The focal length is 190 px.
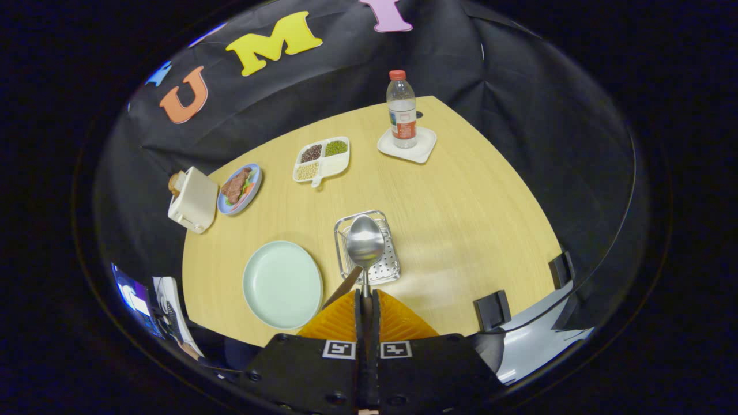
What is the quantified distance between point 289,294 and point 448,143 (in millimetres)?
541

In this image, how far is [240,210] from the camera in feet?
1.396

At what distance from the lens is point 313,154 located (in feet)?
1.565

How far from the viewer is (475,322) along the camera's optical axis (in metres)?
0.220

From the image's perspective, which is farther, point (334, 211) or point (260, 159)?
point (260, 159)

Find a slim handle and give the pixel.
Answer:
(344, 286)

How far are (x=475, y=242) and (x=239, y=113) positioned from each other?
3.161 ft

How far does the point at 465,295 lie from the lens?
25.1 cm

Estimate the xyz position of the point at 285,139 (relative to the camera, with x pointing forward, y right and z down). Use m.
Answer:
(0.584, -0.328, -0.305)

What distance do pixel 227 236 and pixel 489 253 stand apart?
25.35 inches

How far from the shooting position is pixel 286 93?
532mm

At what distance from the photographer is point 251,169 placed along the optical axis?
505 mm

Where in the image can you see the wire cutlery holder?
(386, 271)

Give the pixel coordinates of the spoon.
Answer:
[364, 243]

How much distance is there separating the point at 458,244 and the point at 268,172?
56.0 centimetres

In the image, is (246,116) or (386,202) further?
(246,116)

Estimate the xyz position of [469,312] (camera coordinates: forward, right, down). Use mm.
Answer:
(233, 158, 193)

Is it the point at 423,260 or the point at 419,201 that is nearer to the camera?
the point at 423,260

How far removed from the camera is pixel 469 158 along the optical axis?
15.33 inches

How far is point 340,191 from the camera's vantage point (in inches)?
16.14
